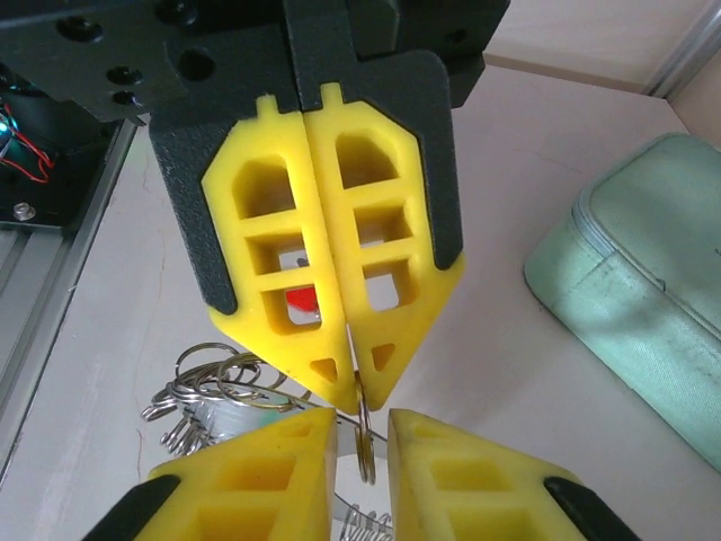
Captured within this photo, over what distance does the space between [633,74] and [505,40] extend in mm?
228

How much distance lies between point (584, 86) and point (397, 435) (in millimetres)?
713

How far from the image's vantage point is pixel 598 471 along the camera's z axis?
1.018 ft

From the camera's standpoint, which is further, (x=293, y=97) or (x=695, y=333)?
(x=695, y=333)

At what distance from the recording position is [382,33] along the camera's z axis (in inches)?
3.05

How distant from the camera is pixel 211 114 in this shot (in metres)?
0.077

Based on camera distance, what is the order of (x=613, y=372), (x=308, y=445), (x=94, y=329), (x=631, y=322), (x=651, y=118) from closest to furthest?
(x=308, y=445) < (x=94, y=329) < (x=631, y=322) < (x=613, y=372) < (x=651, y=118)

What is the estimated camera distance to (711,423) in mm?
313

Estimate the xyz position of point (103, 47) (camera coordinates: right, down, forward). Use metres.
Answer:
(-0.045, -0.040, 0.078)

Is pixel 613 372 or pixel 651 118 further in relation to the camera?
pixel 651 118

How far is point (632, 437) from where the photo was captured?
1.086 ft

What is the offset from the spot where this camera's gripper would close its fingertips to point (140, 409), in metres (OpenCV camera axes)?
(-0.137, 0.053, 0.179)

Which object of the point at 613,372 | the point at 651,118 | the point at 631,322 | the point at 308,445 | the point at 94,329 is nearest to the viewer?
the point at 308,445

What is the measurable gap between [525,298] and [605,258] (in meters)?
0.081

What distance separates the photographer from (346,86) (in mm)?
77

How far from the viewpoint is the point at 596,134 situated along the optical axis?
1.867ft

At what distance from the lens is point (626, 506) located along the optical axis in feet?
0.985

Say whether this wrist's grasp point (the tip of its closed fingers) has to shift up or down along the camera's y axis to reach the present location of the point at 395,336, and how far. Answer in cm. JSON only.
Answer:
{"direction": "up", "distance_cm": 2.0}

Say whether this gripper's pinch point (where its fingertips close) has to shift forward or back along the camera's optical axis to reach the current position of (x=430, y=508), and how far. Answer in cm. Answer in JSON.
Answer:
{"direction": "back", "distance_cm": 3.7}

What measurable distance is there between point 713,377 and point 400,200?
328 mm

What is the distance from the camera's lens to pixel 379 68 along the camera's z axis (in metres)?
0.077

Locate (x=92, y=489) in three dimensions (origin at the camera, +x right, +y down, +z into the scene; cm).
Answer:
(-14.8, 12.2, 24.4)

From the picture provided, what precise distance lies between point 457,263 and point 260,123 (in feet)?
0.149

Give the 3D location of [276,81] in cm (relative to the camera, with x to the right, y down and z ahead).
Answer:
(-1.4, -3.3, 7.8)

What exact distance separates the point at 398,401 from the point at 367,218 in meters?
0.245

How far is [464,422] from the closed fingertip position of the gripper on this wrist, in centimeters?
24.1

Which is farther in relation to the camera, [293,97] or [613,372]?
[613,372]
